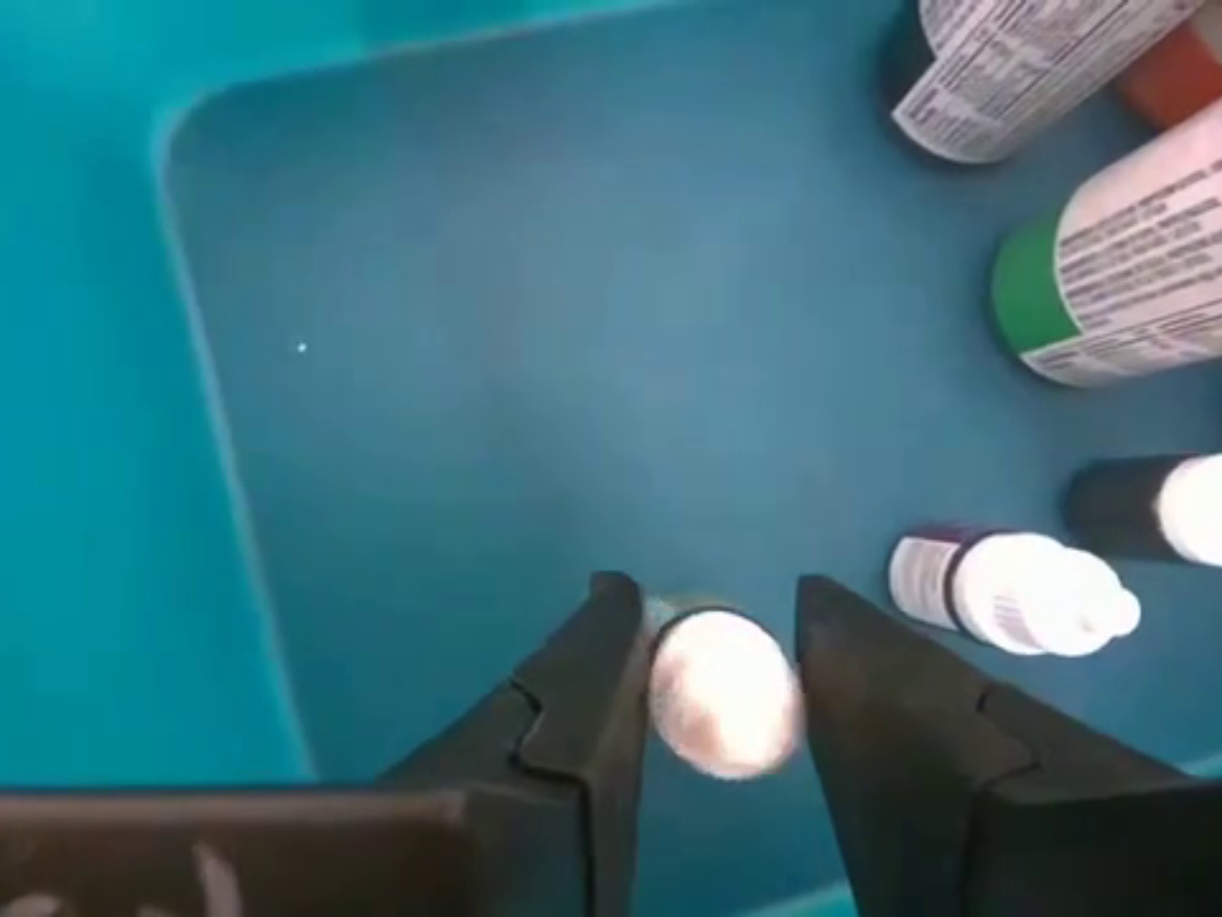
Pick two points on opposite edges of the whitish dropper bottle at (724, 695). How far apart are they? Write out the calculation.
True size ≈ 2.0 cm
Opposite edges: (724, 607), (724, 778)
Apparent size = 778 - 607 = 171 px
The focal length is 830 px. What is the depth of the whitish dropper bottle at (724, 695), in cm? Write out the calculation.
Distance = focal length · true size / apparent size = 830 · 2.0 / 171 = 9.7 cm
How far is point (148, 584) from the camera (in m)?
0.11
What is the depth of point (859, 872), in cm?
8.4
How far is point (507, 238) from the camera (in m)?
0.15
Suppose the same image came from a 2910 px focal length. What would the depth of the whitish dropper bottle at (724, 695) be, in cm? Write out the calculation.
Distance = focal length · true size / apparent size = 2910 · 2.0 / 171 = 34.0 cm
